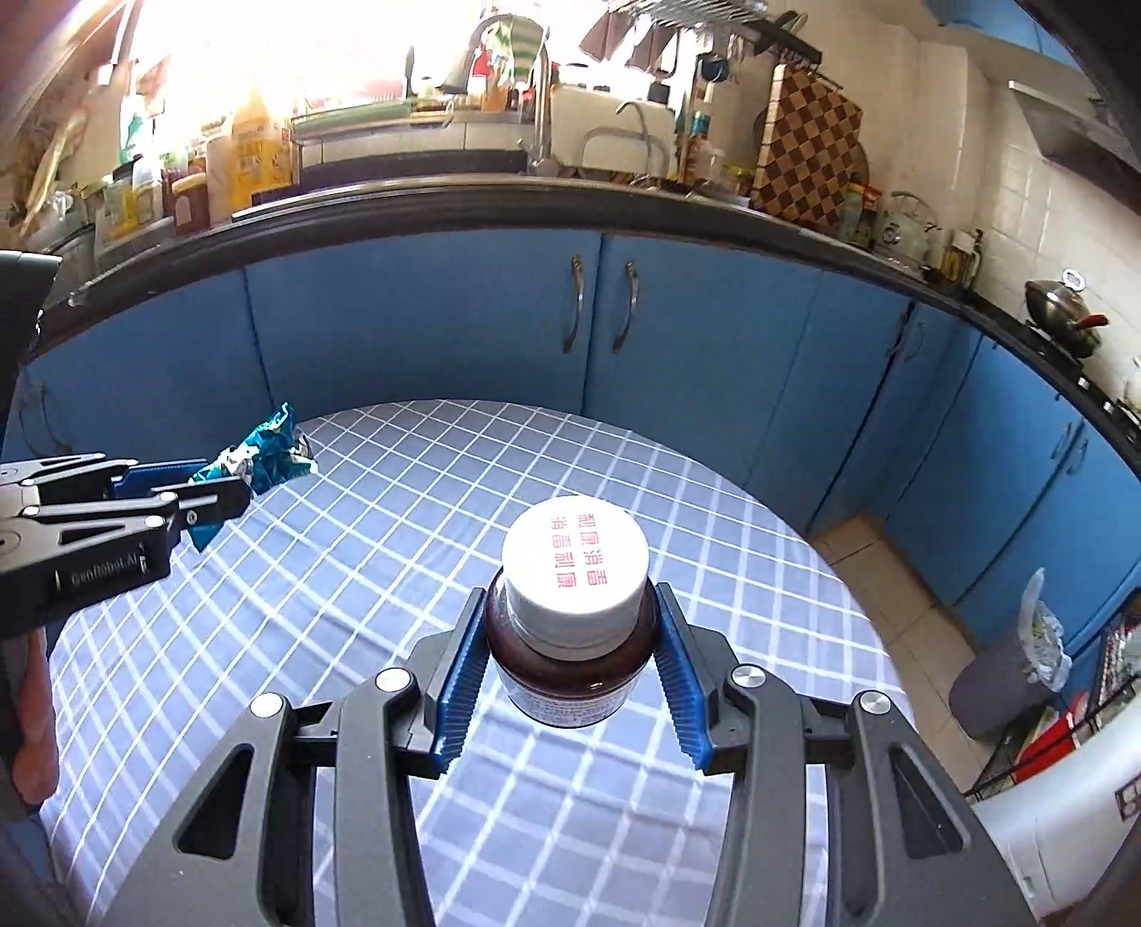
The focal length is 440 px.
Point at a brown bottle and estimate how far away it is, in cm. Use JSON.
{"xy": [572, 603], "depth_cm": 7.7}
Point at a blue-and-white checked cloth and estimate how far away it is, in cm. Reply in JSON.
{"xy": [596, 825], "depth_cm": 14.9}
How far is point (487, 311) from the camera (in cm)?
43.0
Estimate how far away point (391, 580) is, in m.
0.237
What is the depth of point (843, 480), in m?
1.003
